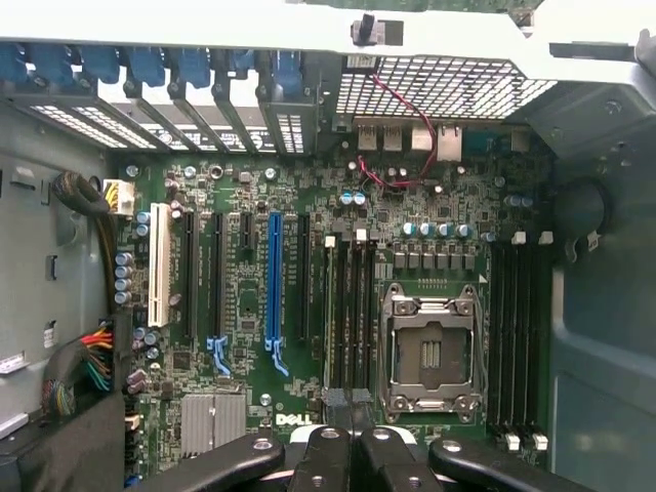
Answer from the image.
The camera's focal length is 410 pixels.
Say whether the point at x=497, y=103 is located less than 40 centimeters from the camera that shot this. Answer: yes
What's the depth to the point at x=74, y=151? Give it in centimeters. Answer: 25.1 centimeters
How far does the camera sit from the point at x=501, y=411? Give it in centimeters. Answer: 30.0 centimeters
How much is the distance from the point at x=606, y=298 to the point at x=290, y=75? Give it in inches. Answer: 9.3 inches
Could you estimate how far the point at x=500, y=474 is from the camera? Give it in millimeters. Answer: 84 millimeters
